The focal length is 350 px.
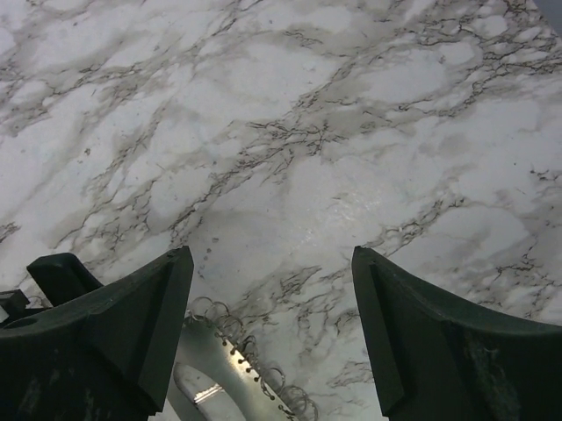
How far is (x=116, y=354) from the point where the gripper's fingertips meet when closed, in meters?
0.075

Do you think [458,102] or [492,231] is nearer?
[492,231]

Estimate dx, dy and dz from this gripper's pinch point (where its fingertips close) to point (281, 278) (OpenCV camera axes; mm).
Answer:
(4, 40, 163)

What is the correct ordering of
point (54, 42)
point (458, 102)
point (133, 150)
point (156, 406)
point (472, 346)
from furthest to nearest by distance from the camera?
1. point (54, 42)
2. point (133, 150)
3. point (458, 102)
4. point (156, 406)
5. point (472, 346)

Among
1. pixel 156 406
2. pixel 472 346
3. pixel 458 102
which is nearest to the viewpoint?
pixel 472 346

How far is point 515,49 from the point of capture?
319 millimetres

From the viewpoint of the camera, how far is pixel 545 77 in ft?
1.025

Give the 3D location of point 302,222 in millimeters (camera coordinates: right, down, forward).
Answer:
(17, 9, 318)

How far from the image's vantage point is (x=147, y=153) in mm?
346

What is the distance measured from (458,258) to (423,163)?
0.090 meters

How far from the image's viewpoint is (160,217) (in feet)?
1.097

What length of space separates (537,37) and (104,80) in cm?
43.3

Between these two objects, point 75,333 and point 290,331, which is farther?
point 290,331

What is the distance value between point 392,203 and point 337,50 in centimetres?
16.2

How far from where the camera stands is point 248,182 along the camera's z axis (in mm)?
329

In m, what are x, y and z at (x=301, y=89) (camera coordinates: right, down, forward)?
(0.018, -0.121, 0.337)

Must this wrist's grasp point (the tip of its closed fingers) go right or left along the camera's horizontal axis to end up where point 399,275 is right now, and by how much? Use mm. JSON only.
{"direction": "right", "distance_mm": 41}

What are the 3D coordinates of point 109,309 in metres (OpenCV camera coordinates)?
(-0.043, 0.024, 0.084)

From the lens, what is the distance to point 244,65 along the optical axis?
13.72 inches

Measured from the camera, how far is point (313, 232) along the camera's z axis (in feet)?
1.034

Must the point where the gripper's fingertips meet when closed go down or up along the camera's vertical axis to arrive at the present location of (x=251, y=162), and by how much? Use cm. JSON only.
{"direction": "up", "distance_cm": 6.8}

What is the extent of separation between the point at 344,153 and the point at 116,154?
0.230 m

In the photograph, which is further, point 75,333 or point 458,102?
point 458,102

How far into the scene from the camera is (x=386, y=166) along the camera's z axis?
31.7 centimetres

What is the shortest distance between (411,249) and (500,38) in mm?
220

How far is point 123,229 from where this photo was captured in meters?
0.337

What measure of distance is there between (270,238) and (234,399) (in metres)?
0.146
